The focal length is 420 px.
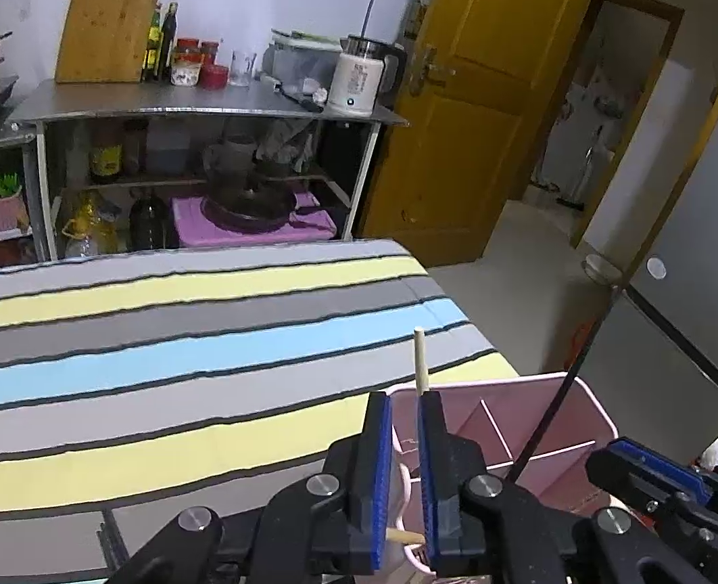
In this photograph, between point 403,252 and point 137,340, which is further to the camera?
point 403,252

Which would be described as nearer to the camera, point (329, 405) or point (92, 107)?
point (329, 405)

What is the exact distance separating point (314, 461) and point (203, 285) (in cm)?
24.1

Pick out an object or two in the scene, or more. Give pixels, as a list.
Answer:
- wooden chopstick [422,364]

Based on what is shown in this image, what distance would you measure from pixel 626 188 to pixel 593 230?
1.364 ft

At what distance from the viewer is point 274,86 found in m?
1.266

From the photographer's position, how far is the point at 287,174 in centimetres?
148.4

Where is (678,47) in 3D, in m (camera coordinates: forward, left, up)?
(1.727, -1.994, 1.619)

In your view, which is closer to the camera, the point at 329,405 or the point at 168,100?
the point at 329,405

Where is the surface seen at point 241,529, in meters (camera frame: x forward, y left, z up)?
(0.070, 0.024, -0.046)

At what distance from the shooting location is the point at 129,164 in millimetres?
1211

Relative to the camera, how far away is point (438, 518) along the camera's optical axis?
0.229 feet

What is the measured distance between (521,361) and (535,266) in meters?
0.957

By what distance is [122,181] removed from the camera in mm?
1200

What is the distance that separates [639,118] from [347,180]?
2.160 meters

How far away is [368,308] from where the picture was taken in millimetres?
489

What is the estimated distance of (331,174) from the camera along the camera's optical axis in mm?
1562

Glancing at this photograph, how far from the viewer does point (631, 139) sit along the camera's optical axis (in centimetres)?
224.3
